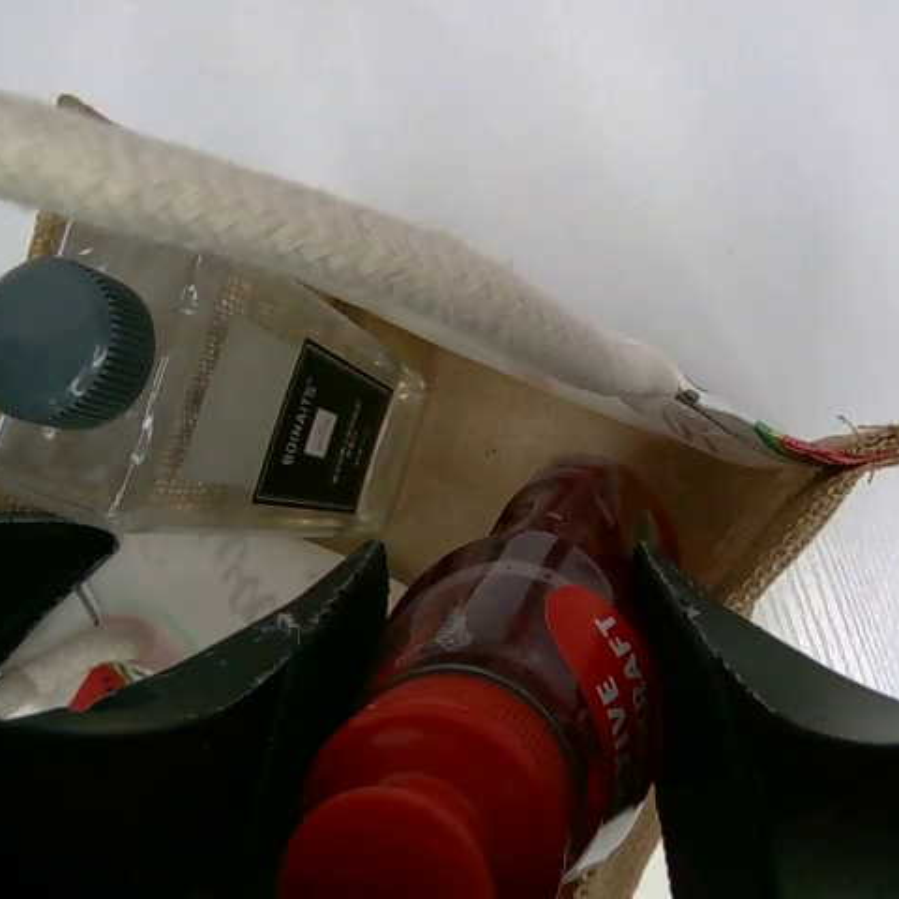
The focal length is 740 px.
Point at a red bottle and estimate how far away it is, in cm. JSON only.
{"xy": [487, 772], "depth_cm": 7.6}
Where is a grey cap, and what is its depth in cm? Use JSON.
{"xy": [60, 332], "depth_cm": 15.0}
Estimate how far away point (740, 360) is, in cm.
30.4
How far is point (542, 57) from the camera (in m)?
0.335
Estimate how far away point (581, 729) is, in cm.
9.2
